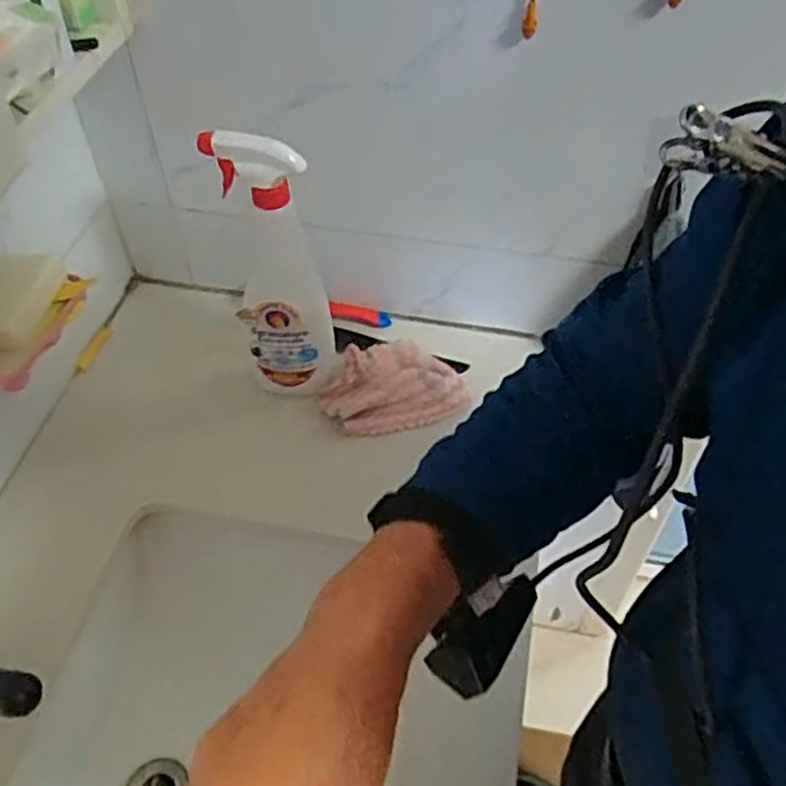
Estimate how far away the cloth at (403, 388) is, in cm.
82.1
